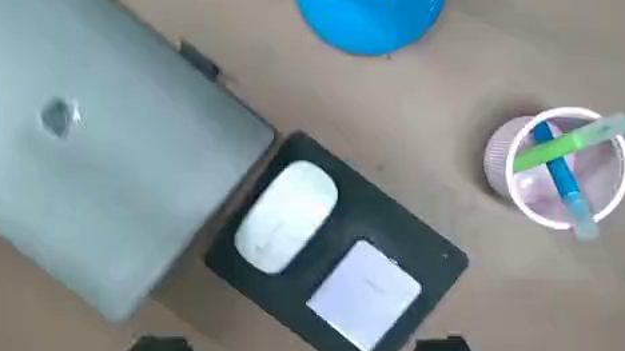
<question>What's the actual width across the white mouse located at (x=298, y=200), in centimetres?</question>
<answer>5.9 centimetres</answer>
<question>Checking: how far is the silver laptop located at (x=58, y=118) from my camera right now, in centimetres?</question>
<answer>43.6 centimetres</answer>
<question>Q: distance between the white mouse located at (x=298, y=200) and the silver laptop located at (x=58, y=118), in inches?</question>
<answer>8.5 inches</answer>
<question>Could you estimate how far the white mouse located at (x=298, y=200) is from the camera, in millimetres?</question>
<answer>468 millimetres</answer>
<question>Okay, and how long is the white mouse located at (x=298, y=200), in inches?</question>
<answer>4.4 inches</answer>
